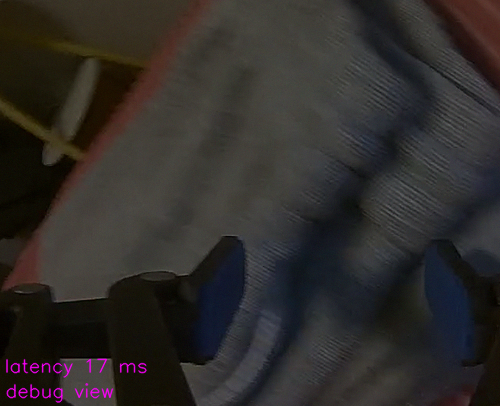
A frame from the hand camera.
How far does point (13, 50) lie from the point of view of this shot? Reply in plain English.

I'd say 2079 millimetres.

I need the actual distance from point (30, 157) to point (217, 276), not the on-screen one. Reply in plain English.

Roughly 2155 millimetres.

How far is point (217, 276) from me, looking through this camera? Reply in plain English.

About 112 millimetres.

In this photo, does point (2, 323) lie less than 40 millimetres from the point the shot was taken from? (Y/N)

N.

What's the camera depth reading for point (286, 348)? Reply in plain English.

Roughly 207 millimetres from the viewpoint.

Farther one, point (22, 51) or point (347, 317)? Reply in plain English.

Point (22, 51) is deeper.

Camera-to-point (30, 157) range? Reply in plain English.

The depth is 2091 millimetres.

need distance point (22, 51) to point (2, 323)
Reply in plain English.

Roughly 2258 millimetres.

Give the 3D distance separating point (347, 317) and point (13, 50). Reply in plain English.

Around 2200 millimetres, point to point.

